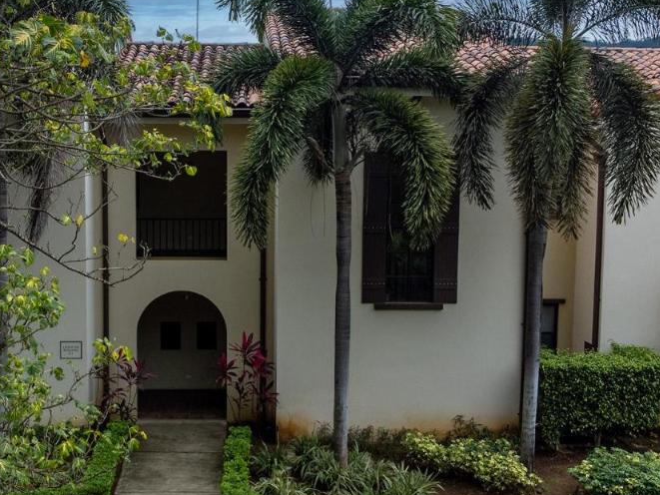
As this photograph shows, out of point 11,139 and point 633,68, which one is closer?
point 11,139

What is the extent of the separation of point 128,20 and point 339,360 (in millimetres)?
5896

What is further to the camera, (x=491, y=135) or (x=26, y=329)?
(x=491, y=135)

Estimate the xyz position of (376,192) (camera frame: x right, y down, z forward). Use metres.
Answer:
(0.76, -0.91, 14.22)

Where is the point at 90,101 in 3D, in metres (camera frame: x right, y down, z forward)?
(-2.13, -1.30, 7.50)

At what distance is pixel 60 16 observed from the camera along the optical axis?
10.9 metres

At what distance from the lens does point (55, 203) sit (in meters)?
13.1

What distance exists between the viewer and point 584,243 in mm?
16014

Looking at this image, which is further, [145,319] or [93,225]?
[145,319]

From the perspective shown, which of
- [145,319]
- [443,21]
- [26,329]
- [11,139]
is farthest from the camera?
[145,319]

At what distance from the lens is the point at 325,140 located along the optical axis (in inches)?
504

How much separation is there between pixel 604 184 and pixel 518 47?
3.06 m

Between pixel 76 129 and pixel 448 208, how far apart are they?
6.49 m

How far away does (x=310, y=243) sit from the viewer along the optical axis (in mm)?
14055

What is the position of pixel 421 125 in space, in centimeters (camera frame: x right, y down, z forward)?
(122, -165, 1171)

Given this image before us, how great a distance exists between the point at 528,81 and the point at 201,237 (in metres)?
6.98

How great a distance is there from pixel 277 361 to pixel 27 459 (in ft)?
26.7

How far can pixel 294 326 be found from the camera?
14.1 meters

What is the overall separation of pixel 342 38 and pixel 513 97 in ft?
9.34

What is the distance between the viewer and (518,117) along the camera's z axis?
40.5 ft

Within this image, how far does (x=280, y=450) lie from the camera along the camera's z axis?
44.3 ft

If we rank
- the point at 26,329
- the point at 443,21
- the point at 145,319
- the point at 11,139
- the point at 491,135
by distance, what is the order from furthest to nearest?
the point at 145,319
the point at 491,135
the point at 443,21
the point at 11,139
the point at 26,329

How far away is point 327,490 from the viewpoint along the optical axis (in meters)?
12.4
